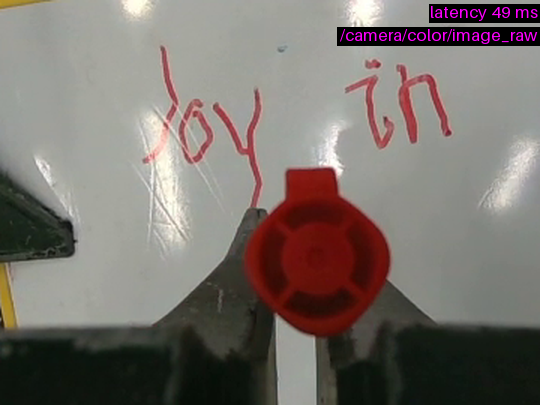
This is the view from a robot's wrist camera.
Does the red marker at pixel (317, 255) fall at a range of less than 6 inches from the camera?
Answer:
yes
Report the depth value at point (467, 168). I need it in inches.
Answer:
8.3 inches
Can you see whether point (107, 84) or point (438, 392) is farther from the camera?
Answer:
point (107, 84)
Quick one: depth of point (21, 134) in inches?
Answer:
10.0 inches
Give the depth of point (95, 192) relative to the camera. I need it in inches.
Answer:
9.9 inches
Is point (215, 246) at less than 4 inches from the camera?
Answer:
no
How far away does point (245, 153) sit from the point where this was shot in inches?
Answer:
9.1 inches
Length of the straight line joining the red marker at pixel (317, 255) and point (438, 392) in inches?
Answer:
1.2 inches
